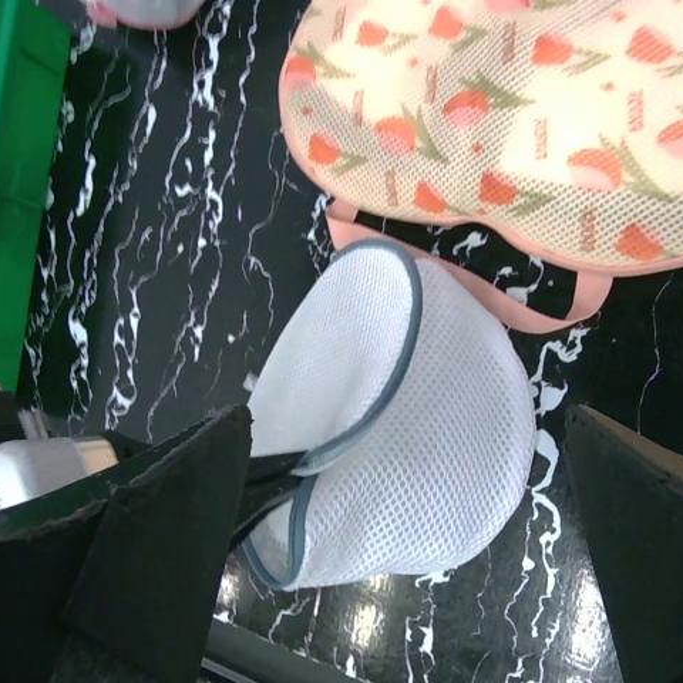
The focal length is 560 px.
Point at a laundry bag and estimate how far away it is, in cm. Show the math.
Pixel: (393, 380)
Edge pixels: (386, 572), (399, 245)
Span in pixels = sqrt((399 - 386)^2 + (572 - 245)^2) = 327 px
Real span: about 16.8 cm
Distance from the camera = focal length * real span / span in pixels = 560 * 16.8 / 327 = 28.8 cm
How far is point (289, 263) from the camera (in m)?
0.40
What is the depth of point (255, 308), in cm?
40.7
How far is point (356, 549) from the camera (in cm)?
26.4
